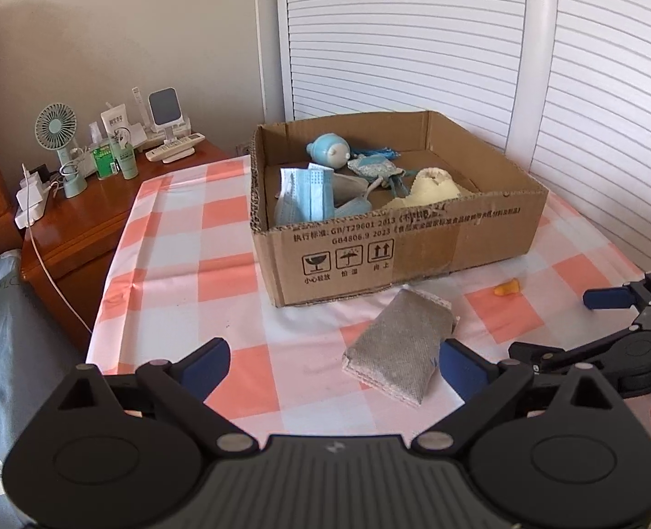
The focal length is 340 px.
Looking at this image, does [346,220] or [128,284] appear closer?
[346,220]

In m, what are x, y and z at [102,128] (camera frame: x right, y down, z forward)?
(-0.474, -0.286, 0.567)

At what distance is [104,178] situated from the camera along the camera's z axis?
627 millimetres

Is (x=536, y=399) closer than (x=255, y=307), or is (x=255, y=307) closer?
(x=536, y=399)

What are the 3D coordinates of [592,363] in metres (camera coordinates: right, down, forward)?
(0.150, 0.056, 0.142)

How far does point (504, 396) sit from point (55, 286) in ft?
2.10

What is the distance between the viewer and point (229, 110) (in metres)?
0.94

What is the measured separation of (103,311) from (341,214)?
0.25 m

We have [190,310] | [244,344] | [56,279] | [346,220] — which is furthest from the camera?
[56,279]

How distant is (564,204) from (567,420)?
433mm

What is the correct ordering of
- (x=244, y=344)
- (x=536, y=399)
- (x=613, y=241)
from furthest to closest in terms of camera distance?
1. (x=613, y=241)
2. (x=244, y=344)
3. (x=536, y=399)

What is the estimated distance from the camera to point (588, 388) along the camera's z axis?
0.07 m

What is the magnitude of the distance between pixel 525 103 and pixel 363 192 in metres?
0.34

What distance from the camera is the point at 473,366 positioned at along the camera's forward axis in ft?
0.35

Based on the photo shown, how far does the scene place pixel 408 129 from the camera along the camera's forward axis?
45.0cm

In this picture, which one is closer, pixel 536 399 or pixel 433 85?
pixel 536 399

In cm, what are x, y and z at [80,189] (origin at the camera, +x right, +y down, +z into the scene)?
(-53.6, -16.2, 59.3)

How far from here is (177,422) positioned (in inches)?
2.66

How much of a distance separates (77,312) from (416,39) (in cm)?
84.3

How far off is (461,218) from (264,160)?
0.28m

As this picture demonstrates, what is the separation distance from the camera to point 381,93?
2.302 ft

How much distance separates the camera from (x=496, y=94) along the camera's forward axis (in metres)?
0.49

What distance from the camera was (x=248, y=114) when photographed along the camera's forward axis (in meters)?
0.99
